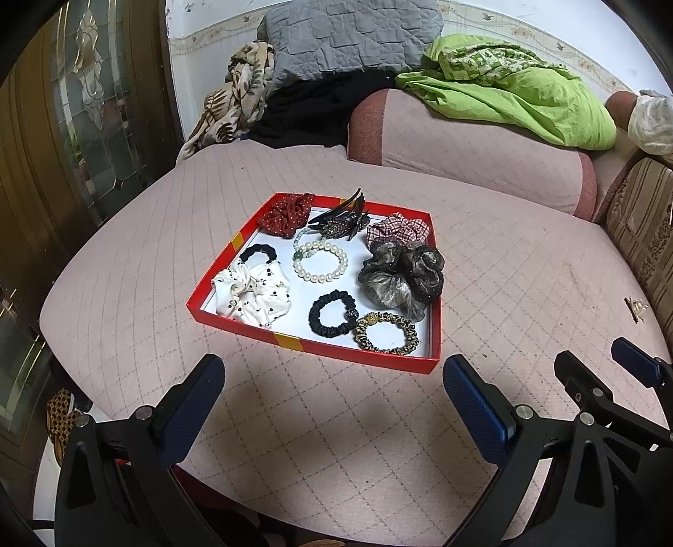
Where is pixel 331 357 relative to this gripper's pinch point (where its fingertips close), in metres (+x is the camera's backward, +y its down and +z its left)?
(-0.108, 0.038, 0.003)

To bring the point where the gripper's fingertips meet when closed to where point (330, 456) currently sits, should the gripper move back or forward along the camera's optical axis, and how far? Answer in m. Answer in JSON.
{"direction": "forward", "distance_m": 0.045}

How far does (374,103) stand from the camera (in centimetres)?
57.3

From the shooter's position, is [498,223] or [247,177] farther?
[247,177]

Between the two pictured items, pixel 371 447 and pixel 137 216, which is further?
pixel 137 216

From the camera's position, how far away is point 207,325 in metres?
0.260

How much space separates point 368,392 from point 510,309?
0.222 metres

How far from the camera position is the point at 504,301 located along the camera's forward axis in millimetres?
293

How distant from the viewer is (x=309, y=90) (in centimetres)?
61.4

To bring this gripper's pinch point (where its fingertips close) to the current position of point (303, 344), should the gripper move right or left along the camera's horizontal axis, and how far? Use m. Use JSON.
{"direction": "left", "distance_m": 0.029}

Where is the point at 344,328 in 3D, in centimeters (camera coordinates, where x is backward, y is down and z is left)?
(-25.3, 4.7, -0.9)

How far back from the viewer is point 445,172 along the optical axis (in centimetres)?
59.1

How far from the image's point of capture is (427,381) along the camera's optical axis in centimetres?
22.1

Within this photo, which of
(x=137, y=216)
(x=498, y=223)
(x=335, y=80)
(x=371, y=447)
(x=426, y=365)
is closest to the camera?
(x=371, y=447)

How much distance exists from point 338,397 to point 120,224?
2.028ft

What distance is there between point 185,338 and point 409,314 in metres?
0.244

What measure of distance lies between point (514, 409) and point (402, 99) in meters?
0.734

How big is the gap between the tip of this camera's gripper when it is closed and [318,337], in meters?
0.124

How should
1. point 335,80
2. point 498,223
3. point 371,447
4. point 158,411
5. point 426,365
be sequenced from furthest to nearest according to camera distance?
1. point 335,80
2. point 498,223
3. point 426,365
4. point 371,447
5. point 158,411

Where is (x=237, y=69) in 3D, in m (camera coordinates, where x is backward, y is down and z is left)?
(-0.614, -0.722, 0.334)

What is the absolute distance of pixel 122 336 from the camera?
0.245 meters

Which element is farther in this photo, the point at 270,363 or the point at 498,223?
the point at 498,223

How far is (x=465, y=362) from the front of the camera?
0.306 ft

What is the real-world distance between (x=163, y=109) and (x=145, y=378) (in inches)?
46.24

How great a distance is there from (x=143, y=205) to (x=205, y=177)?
0.180 m

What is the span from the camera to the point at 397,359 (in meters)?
0.218

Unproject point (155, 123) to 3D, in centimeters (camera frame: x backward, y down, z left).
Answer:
(-76.5, -69.1, 78.7)
